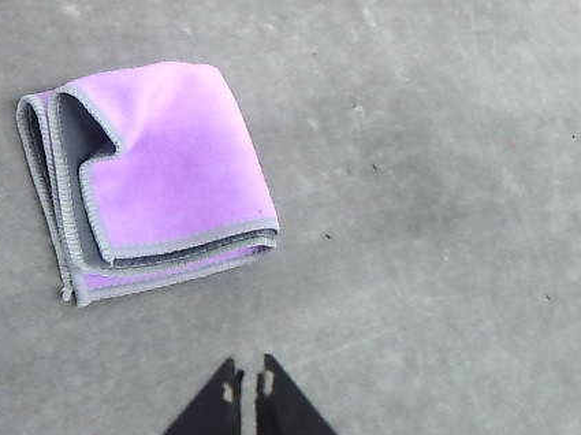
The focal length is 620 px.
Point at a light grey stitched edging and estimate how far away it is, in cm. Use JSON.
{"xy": [34, 157], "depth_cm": 32.9}
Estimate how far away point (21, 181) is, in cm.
32.3
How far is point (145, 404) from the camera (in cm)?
30.8
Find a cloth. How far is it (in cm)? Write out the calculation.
Location: (153, 192)
Endpoints: (120, 70), (176, 280)
Apparent size = √((176 − 120)² + (280 − 70)²) = 217 px
Actual size ≈ 12.1 cm
Distance from the camera = focal length × actual size ÷ apparent size = 620 × 12.1 ÷ 217 = 34.6 cm
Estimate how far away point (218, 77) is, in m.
0.394
